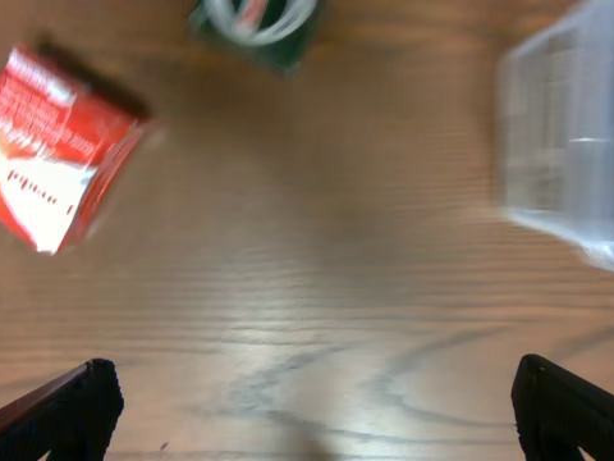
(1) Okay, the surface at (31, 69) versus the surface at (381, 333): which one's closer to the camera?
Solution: The surface at (31, 69).
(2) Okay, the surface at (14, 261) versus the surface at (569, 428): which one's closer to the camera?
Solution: The surface at (569, 428).
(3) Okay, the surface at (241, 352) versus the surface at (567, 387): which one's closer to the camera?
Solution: The surface at (567, 387).
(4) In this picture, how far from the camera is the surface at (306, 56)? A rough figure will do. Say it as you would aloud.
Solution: Twenty-five centimetres.
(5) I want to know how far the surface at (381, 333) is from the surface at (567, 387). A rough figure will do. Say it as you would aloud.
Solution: Twenty-one centimetres.
